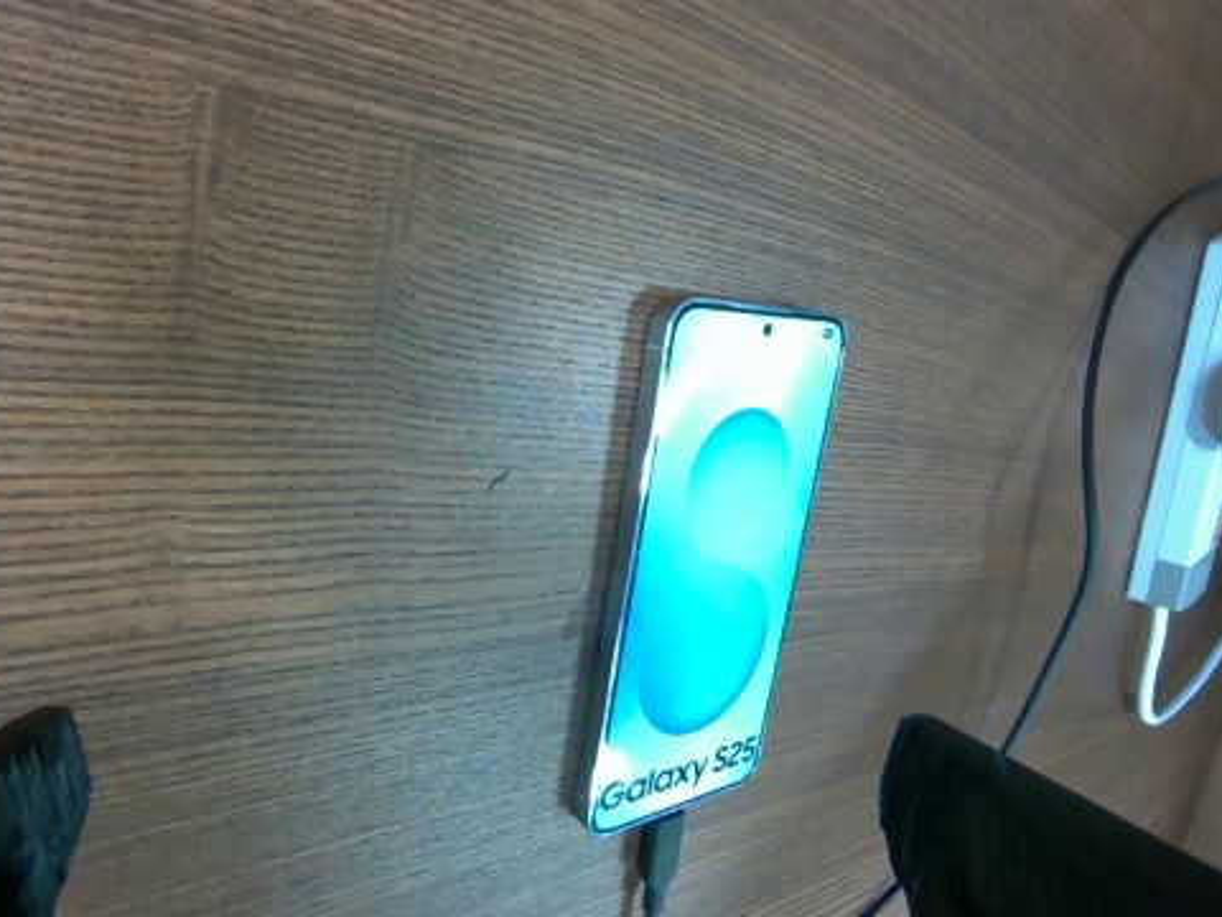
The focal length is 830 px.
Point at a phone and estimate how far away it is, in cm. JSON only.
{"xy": [742, 360], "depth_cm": 20.7}
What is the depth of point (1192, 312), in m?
0.42
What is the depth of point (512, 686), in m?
0.20
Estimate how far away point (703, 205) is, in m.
0.20
